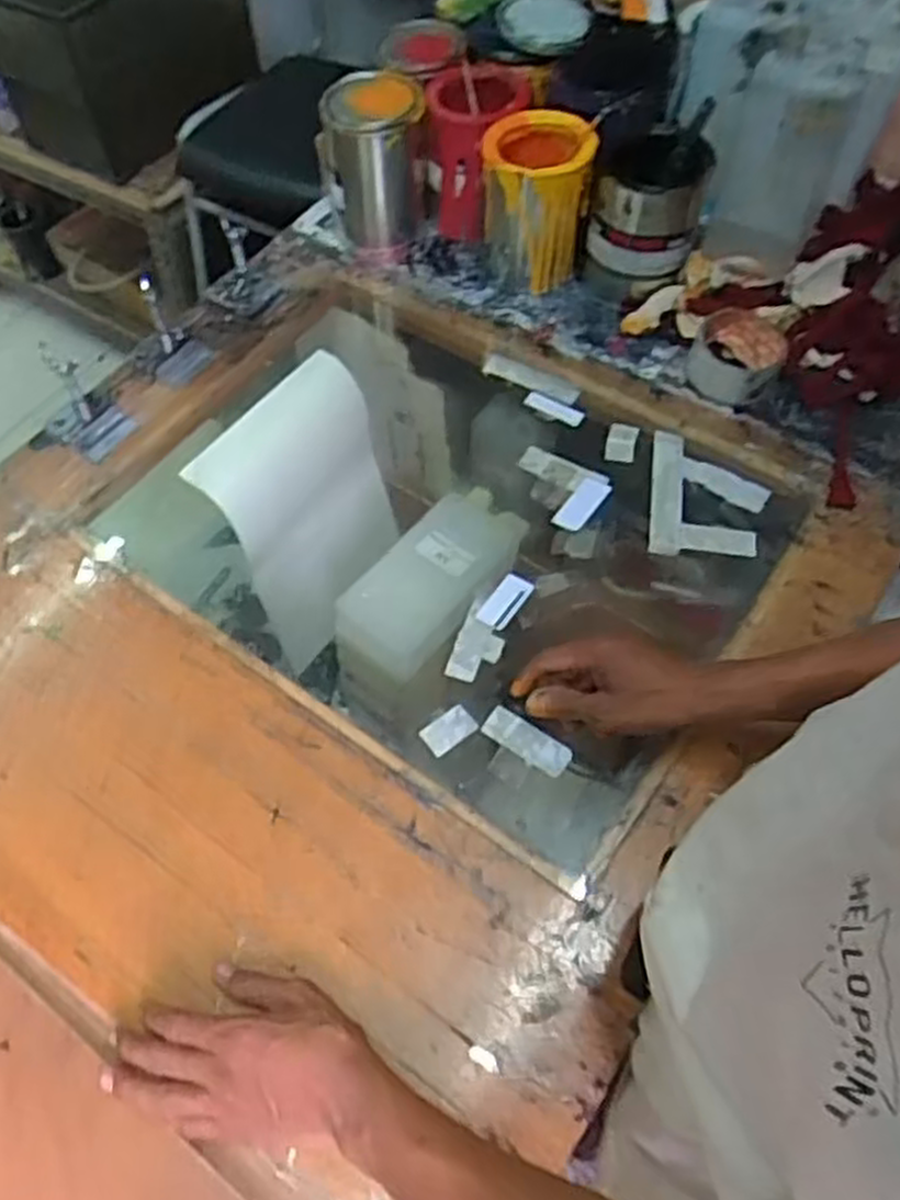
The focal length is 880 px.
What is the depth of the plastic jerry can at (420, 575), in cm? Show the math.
Edge pixels: (513, 514), (371, 666)
Real span ~ 20.8 cm
Span in pixels = sqrt((513 - 371)**2 + (666 - 514)**2) = 208 px
Distance from the camera = focal length * real span / span in pixels = 880 * 20.8 / 208 = 88.0 cm
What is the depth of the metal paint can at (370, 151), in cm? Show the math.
Edge pixels: (372, 70), (365, 254)
Real span ~ 20.7 cm
Span in pixels = sqrt((372 - 365)**2 + (254 - 70)**2) = 184 px
Distance from the camera = focal length * real span / span in pixels = 880 * 20.7 / 184 = 99.0 cm
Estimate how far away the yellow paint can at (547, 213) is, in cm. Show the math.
Edge pixels: (550, 108), (514, 286)
Real span ~ 19.2 cm
Span in pixels = sqrt((550 - 514)**2 + (286 - 108)**2) = 182 px
Distance from the camera = focal length * real span / span in pixels = 880 * 19.2 / 182 = 92.8 cm
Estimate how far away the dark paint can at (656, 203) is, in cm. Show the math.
Edge pixels: (665, 131), (622, 298)
Real span ~ 17.7 cm
Span in pixels = sqrt((665 - 622)**2 + (298 - 131)**2) = 172 px
Distance from the camera = focal length * real span / span in pixels = 880 * 17.7 / 172 = 90.6 cm
